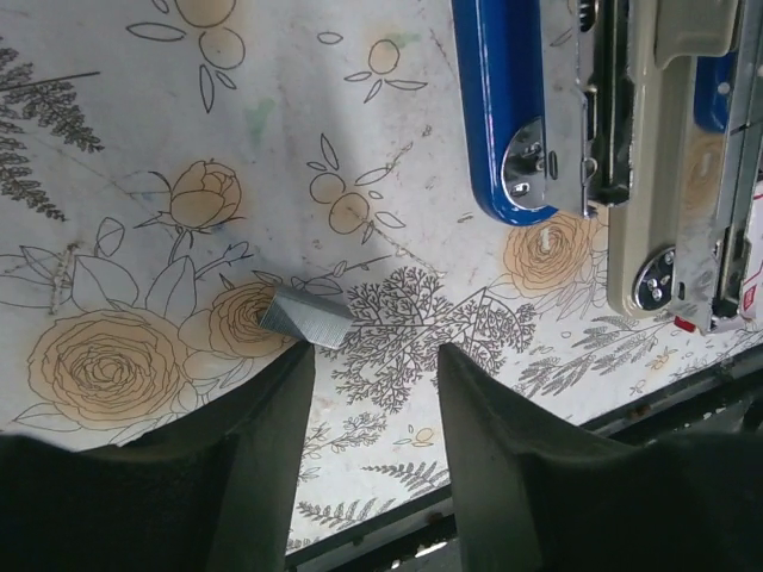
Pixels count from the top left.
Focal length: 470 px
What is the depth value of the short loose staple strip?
Somewhere near 14.0 cm.

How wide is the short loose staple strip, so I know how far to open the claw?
roughly 1.5 cm

